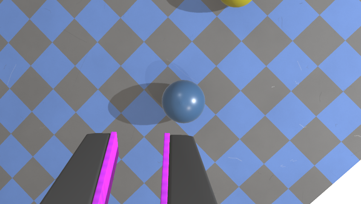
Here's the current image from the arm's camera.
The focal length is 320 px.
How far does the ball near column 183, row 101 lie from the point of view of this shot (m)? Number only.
0.298
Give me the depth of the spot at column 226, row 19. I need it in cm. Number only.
33.1
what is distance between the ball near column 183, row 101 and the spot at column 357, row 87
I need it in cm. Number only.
17.5
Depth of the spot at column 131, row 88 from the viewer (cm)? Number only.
34.6
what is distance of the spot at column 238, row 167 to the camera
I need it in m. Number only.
0.340
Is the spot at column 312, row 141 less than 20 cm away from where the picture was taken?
No
